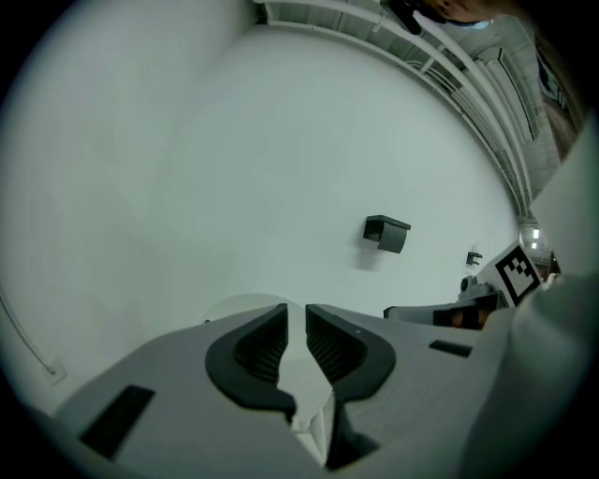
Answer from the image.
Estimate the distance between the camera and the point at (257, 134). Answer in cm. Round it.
53 centimetres
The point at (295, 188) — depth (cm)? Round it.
56 centimetres
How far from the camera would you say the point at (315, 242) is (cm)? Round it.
58 centimetres
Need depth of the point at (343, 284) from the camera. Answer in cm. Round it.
61 centimetres
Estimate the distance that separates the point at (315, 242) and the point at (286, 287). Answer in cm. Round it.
23 centimetres
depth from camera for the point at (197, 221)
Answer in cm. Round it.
53 centimetres
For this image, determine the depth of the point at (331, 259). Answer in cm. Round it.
60 centimetres
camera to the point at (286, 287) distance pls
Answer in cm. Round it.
58 centimetres
